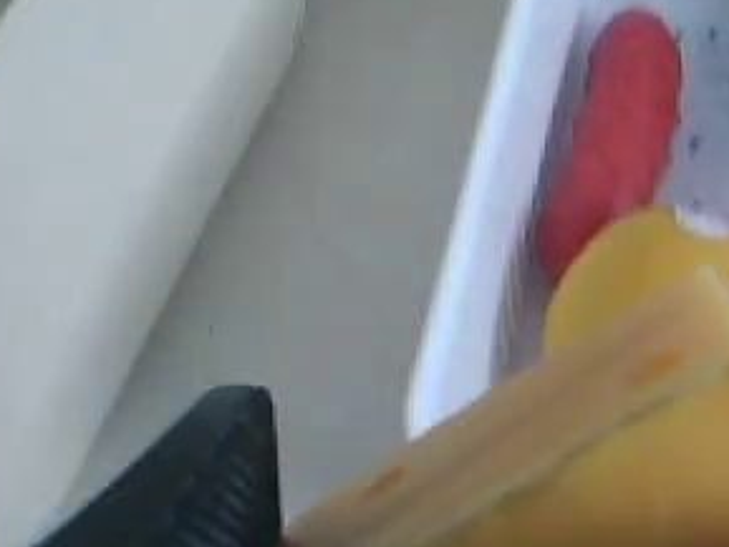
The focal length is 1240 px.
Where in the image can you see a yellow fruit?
(659,273)

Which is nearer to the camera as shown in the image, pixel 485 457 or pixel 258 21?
pixel 485 457

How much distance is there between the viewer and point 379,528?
0.096 metres

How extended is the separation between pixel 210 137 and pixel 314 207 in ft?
0.143

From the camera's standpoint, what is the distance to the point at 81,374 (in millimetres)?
315

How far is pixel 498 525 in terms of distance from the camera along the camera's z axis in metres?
0.091

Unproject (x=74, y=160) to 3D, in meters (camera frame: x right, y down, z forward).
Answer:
(-0.060, -0.024, 0.270)

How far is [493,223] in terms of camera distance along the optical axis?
0.932ft

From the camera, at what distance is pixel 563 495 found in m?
0.094

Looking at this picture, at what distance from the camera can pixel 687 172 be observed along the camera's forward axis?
35.7 cm

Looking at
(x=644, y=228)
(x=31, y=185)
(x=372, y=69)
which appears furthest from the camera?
(x=372, y=69)

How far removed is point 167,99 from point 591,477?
0.742 feet

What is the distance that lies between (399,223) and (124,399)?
0.088m

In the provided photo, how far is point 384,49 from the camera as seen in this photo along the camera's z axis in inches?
15.53

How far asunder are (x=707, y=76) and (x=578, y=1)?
4.7 centimetres

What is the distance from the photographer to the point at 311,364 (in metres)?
0.350

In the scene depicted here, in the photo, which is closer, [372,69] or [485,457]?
[485,457]

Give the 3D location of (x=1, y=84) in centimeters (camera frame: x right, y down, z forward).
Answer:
(-6.5, -3.4, 23.2)
